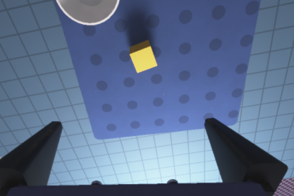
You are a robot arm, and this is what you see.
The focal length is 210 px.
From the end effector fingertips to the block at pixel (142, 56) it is 227mm.
